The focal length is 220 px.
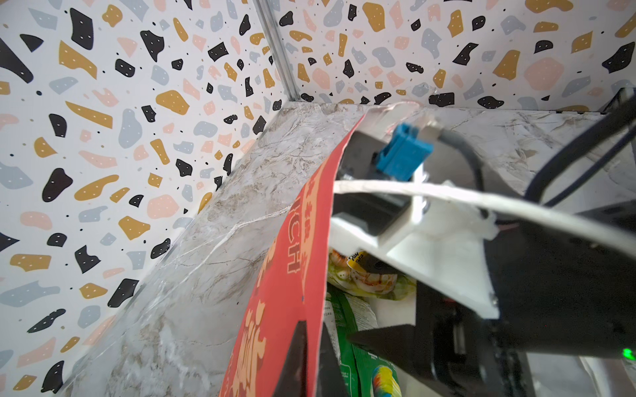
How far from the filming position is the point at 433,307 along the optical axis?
0.374 ft

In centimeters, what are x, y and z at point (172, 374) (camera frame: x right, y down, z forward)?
(-21.3, 23.5, 33.3)

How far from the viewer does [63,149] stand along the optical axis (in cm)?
34.1

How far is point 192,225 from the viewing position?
504mm

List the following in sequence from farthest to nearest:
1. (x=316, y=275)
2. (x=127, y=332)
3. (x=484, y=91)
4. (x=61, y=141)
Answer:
(x=484, y=91)
(x=127, y=332)
(x=61, y=141)
(x=316, y=275)

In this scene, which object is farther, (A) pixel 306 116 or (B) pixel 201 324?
(A) pixel 306 116

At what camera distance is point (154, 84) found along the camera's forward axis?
1.381ft

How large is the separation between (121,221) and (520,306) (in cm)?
56.6

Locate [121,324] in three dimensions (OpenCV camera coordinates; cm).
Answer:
(-35.2, 20.0, 40.4)

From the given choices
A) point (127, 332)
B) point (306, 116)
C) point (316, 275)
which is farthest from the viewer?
point (306, 116)

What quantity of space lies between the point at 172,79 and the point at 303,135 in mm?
298

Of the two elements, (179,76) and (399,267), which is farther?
(179,76)

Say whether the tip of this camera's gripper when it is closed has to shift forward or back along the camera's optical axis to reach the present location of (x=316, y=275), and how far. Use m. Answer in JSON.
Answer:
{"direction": "back", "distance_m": 0.017}

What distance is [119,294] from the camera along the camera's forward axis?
0.449 m

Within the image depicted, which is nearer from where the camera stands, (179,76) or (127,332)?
(127,332)

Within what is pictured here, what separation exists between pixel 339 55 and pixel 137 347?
727 mm

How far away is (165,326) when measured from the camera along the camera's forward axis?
37.9 cm

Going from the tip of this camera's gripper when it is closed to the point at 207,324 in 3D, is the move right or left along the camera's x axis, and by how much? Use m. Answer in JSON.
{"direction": "left", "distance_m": 0.174}

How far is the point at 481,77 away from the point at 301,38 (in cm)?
44.4

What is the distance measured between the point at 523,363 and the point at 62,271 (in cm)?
58.8

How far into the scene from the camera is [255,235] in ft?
1.435

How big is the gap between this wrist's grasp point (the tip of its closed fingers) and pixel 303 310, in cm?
2.0

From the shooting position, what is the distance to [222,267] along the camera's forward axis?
41.6 centimetres

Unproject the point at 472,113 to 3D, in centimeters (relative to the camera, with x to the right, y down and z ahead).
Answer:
(33.6, -18.6, 47.1)

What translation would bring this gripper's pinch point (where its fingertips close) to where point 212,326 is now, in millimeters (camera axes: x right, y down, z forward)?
(-164, 130, 262)

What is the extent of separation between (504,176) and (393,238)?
1.344 ft

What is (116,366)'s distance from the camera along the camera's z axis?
1.188 ft
